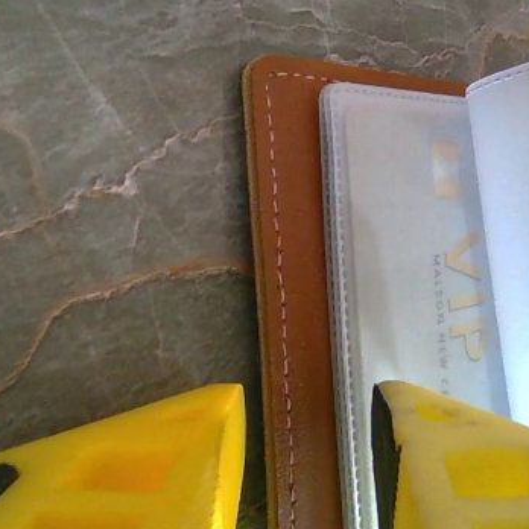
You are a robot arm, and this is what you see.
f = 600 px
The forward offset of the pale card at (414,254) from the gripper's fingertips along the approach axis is 2.6 centimeters.
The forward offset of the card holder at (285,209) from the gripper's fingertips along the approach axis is 2.1 centimeters.
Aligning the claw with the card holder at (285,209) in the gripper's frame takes 0.3 centimeters left and 2.6 centimeters up.
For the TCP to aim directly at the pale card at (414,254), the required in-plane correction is 2.1 centimeters right and 1.4 centimeters up.
